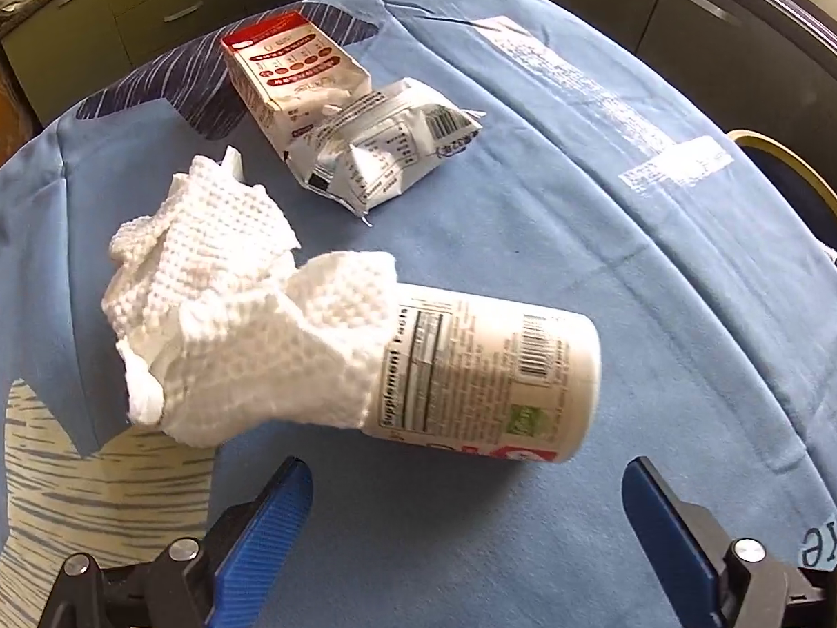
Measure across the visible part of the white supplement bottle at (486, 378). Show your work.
Actual size ≈ 4.4 cm
Opposite edges: (474, 454), (500, 299)
Apparent size = √((500 − 474)² + (454 − 299)²) = 157 px
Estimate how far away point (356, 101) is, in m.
0.159
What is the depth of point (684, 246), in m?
0.194
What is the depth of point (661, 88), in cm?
26.2
